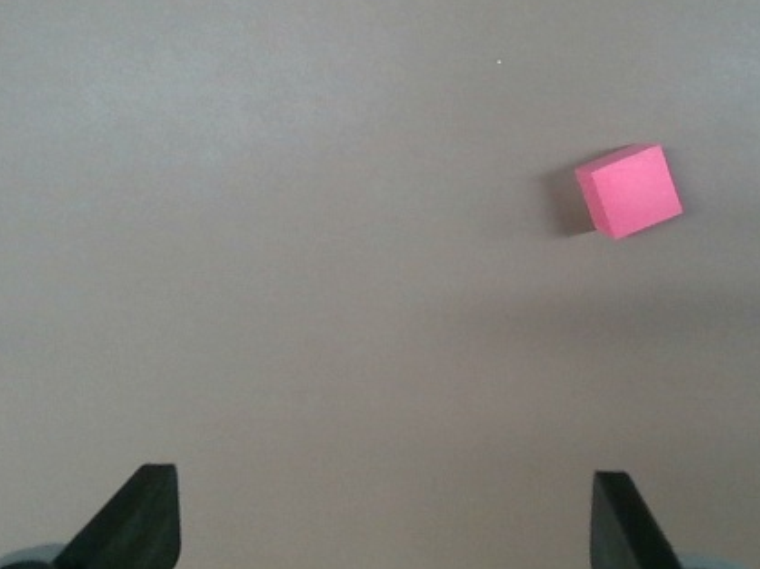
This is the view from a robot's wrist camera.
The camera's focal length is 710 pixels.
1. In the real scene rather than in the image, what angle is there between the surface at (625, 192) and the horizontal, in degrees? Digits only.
1
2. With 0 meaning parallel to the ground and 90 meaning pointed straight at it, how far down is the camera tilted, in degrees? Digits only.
77
